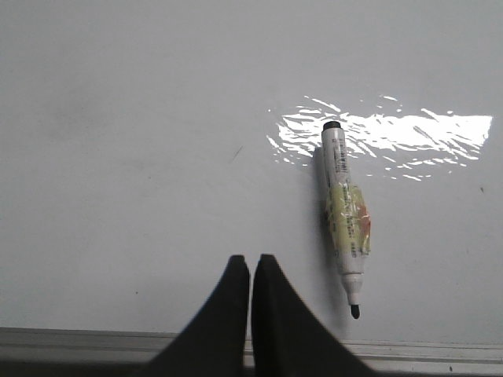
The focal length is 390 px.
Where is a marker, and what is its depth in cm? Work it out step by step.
Position in the image: (345, 216)
Opposite edges: (328, 122), (361, 277)
Apparent span = sqrt((361 - 328)**2 + (277 - 122)**2) = 158 px
True span ~ 10.6 cm
Distance = focal length * true span / apparent span = 390 * 10.6 / 158 = 26.2 cm
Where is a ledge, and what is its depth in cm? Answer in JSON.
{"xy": [79, 340], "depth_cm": 23.7}
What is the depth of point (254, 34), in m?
0.33
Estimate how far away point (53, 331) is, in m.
0.24
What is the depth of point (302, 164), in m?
0.29
